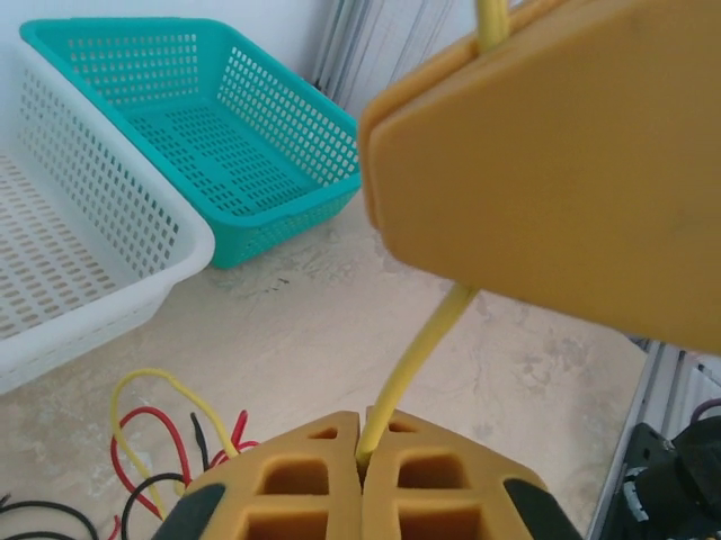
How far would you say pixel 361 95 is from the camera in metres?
0.840

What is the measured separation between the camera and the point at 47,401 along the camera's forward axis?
31.8 centimetres

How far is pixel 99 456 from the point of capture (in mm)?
306

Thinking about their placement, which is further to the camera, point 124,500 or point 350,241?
point 350,241

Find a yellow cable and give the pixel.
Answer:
(423,350)

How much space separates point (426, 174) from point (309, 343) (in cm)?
40.1

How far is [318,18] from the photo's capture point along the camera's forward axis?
2.700 ft

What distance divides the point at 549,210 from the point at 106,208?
1.426 feet

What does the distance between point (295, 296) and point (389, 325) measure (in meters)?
0.107

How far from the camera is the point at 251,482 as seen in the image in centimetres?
6.4

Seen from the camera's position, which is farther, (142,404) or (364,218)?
(364,218)

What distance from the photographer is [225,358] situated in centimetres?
39.0

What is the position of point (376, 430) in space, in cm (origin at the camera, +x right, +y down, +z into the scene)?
(0.3, 2.7, 7.3)

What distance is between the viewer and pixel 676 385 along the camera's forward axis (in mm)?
593

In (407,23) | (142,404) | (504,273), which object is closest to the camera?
(504,273)

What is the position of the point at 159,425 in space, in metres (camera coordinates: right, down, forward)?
(-0.150, 0.121, 0.333)

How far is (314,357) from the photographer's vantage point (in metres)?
0.424

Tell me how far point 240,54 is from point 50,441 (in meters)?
0.518
